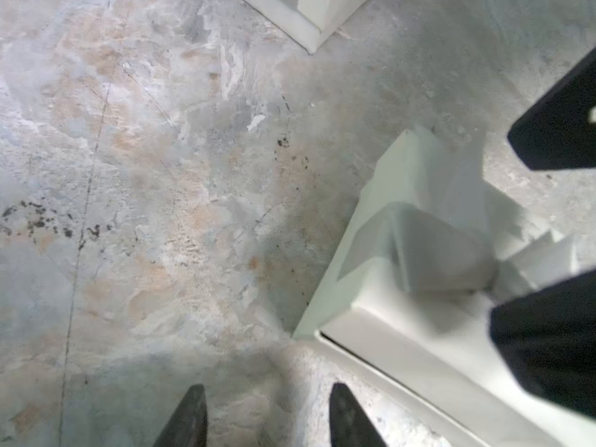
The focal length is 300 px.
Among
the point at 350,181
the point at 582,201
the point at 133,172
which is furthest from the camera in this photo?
the point at 582,201

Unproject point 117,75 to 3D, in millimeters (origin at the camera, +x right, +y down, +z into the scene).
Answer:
(-90, -69, 142)

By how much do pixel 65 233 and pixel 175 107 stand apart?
0.072 meters

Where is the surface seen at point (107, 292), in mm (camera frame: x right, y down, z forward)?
(-75, 25, 112)

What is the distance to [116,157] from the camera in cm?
13.0

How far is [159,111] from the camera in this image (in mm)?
141

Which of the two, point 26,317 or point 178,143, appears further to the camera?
point 178,143

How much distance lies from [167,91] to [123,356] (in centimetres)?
11.4

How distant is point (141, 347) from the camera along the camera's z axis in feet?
0.359

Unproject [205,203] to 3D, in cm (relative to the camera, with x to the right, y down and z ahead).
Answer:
(-4.2, -0.8, 13.2)

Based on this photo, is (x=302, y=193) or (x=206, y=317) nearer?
(x=206, y=317)

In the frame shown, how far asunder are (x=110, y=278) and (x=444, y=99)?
0.625 feet

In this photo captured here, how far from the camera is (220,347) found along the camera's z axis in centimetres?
11.5

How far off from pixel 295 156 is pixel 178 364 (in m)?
0.098

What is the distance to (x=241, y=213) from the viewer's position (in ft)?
0.440

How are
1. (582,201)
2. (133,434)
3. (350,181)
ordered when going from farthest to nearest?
(582,201) > (350,181) > (133,434)

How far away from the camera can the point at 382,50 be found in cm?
18.4

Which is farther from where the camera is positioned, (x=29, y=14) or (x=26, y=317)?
(x=29, y=14)

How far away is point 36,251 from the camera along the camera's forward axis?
0.363ft

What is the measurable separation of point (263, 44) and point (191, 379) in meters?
0.159

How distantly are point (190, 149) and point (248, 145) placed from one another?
0.089 feet

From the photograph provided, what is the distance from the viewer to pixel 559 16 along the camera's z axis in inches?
8.98

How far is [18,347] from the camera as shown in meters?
0.100
